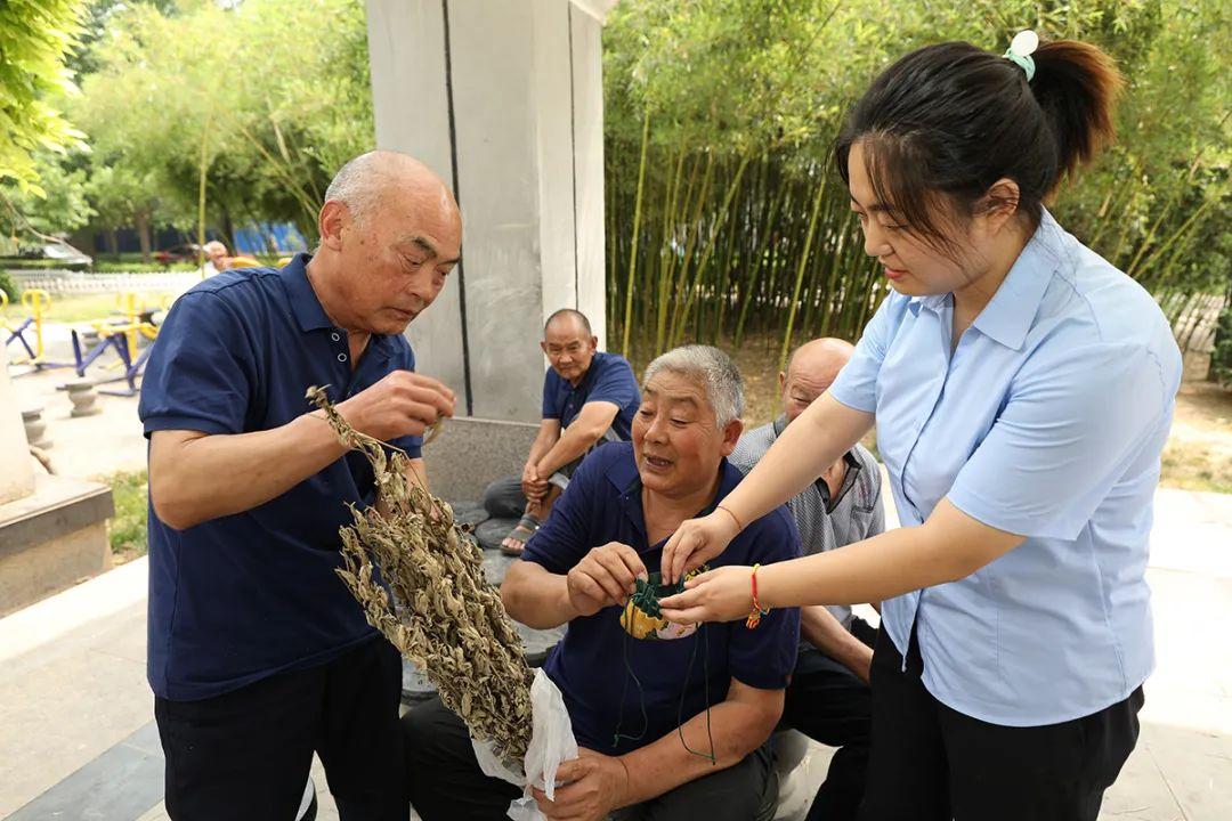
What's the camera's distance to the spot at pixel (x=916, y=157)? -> 36.6 in
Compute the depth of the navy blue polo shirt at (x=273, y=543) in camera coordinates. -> 47.9 in
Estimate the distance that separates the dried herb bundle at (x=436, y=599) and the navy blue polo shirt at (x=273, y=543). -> 9.3 in
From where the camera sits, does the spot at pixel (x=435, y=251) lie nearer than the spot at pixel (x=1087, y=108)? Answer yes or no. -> No
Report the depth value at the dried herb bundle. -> 45.0 in
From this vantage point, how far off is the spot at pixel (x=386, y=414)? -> 41.9 in
